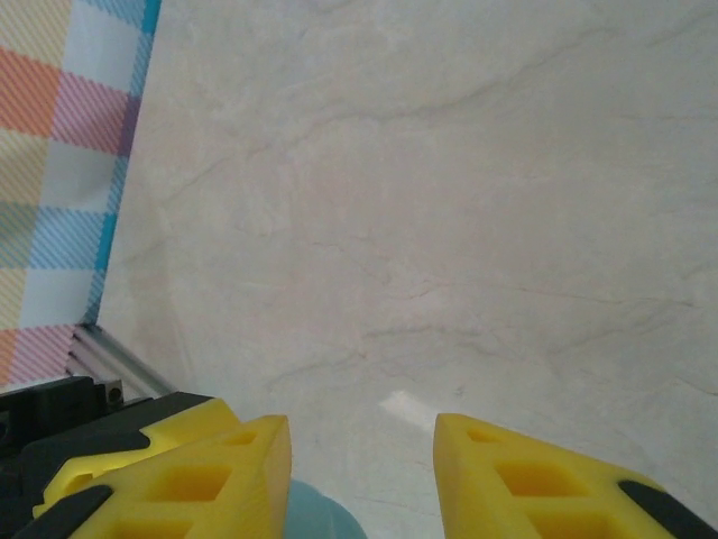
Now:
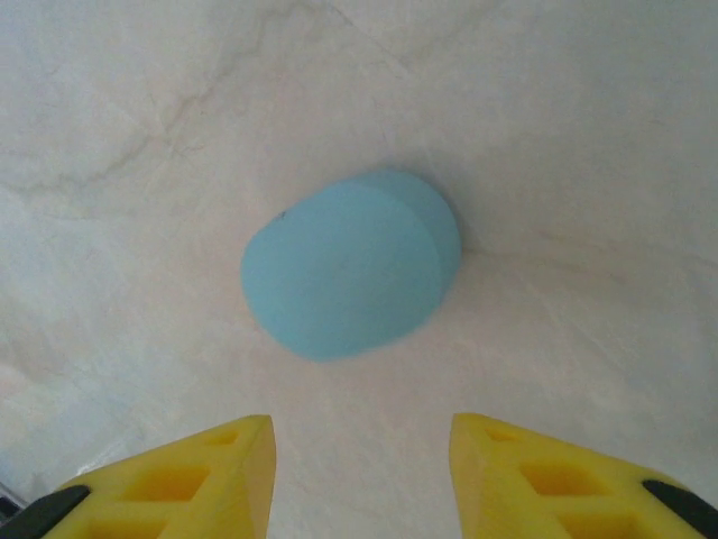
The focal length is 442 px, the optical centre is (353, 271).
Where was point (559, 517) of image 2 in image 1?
on the gripper
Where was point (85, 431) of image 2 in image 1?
[325, 294]
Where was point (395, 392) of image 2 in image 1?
[609, 198]
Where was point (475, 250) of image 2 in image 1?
[666, 116]
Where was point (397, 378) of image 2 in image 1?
[612, 189]
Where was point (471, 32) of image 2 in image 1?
[676, 35]
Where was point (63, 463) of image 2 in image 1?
[275, 335]
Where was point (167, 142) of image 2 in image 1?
[507, 85]
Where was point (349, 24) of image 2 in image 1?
[622, 35]
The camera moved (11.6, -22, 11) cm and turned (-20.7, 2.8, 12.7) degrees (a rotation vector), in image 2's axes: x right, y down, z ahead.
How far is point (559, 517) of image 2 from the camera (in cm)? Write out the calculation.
Same point in image 1: it moves with the camera, so can't triangulate
Depth by eye ≈ 5.6 cm
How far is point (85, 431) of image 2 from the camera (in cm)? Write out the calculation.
Same point in image 1: (325, 294)
Lens distortion: small
With the camera's turn undone = (325, 294) rotated by (20.7, -2.8, -12.7) degrees = (289, 139)
Shift in y = 139 − 431 = -292 px
Pixels from centre = 139 − 271 = -132 px
Depth = (focal length × move down − pixels from centre × move ahead) / shift = (442 × (-22) − (-132) × 11) / (-292) = (-9724 − (-1452)) / (-292) = -8272 / (-292) = 28.3 cm
